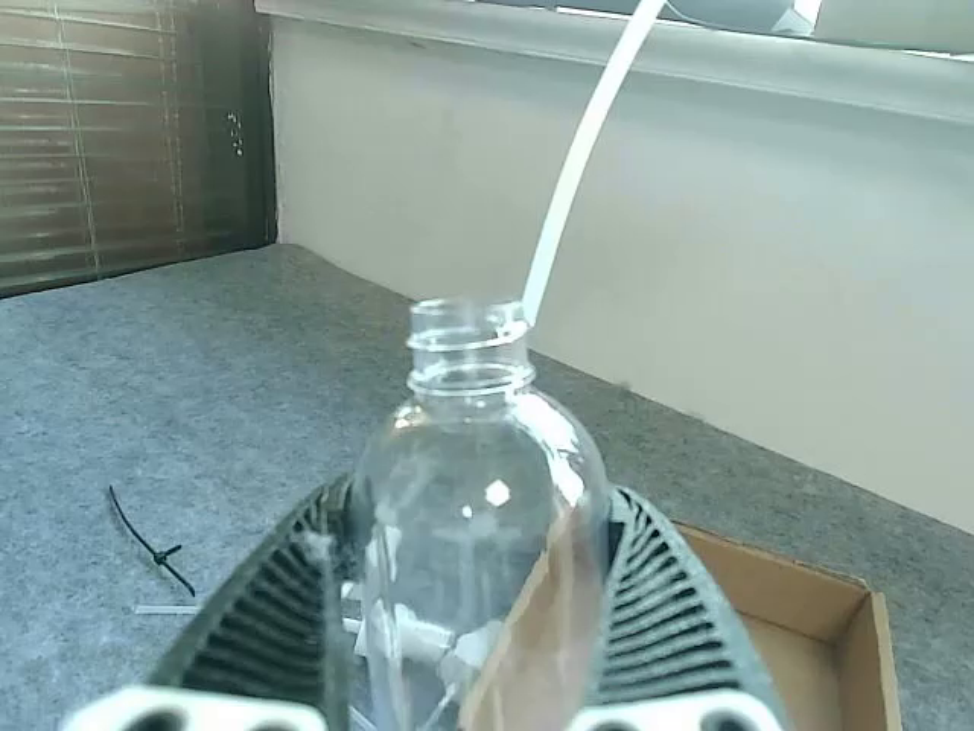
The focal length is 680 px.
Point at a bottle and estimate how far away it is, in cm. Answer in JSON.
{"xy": [478, 488], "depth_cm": 10.5}
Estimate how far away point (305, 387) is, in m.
0.52
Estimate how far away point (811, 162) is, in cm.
44.6
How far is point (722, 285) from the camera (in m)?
0.50
